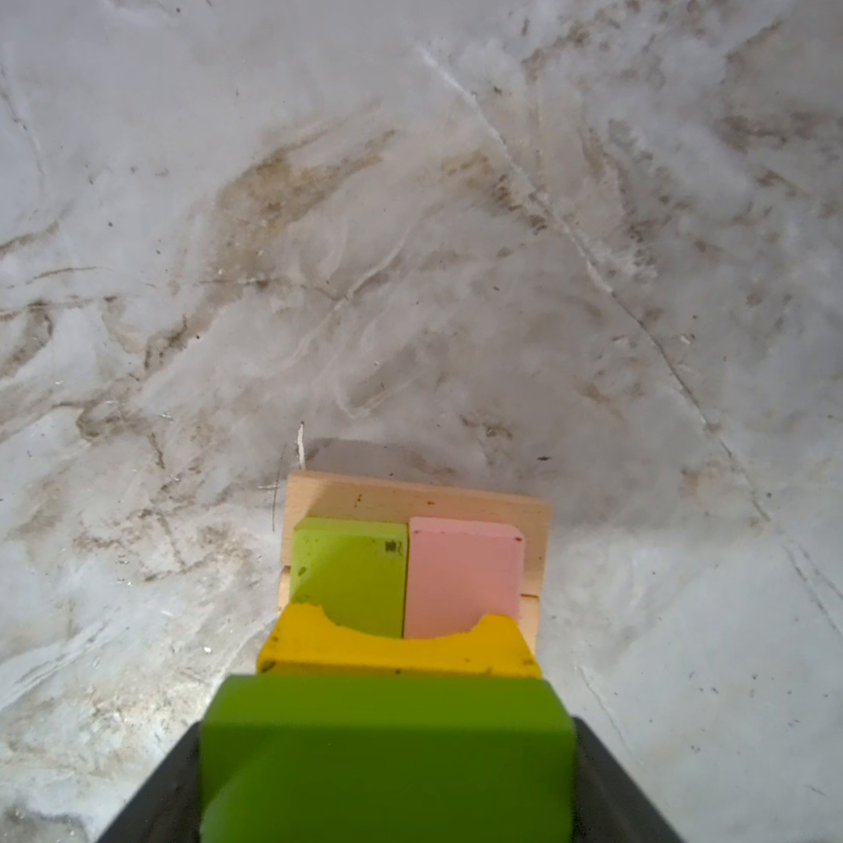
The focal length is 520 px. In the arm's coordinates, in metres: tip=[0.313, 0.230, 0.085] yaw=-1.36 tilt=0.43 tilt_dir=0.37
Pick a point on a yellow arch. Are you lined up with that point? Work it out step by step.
Yellow arch: at (396, 654)
Going straight down, the gripper lands at: (381, 746)
Offset right in the image ≈ 0.002 m
Offset up in the image ≈ 0.010 m
Image right, in the arm's axes = (cos(yaw), sin(yaw)) = (cos(-1.36), sin(-1.36)) = (0.209, -0.978)
Image up, in the arm's axes = (-sin(yaw), cos(yaw)) = (0.978, 0.209)
Move = offset right * image right + offset up * image up = 0.002 * (0.209, -0.978) + 0.010 * (0.978, 0.209) = (0.010, 0.000) m
Target = tip + move = (0.313, 0.230) + (0.010, 0.000) = (0.323, 0.230) m
Distance to move = sqrt(0.010^2 + 0.000^2) = 0.010 m
Lined up (within 0.02 m)? 0.010 < 0.02, so yes
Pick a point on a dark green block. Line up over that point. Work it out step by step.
Dark green block: at (383, 739)
Going straight down, the gripper lands at: (381, 746)
Offset right in the image ≈ 0.002 m
Offset up in the image ≈ 0.009 m
Image right, in the arm's axes = (cos(yaw), sin(yaw)) = (cos(-1.36), sin(-1.36)) = (0.209, -0.978)
Image up, in the arm's axes = (-sin(yaw), cos(yaw)) = (0.978, 0.209)
Move = offset right * image right + offset up * image up = 0.002 * (0.209, -0.978) + 0.009 * (0.978, 0.209) = (0.009, 0.000) m
Target = tip + move = (0.313, 0.230) + (0.009, 0.000) = (0.322, 0.230) m
Distance to move = sqrt(0.009^2 + 0.000^2) = 0.009 m
Lined up already (within 0.02 m)? 0.009 < 0.02, so yes
